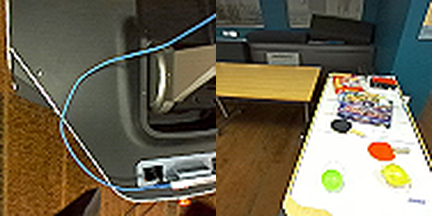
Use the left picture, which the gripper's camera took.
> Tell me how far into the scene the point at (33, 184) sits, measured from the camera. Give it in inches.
27.9
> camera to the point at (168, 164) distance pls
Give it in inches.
16.0
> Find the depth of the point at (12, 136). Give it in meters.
0.680
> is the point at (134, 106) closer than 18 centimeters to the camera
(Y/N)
N
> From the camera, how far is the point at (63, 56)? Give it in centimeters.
37.6
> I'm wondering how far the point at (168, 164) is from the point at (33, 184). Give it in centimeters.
49.3
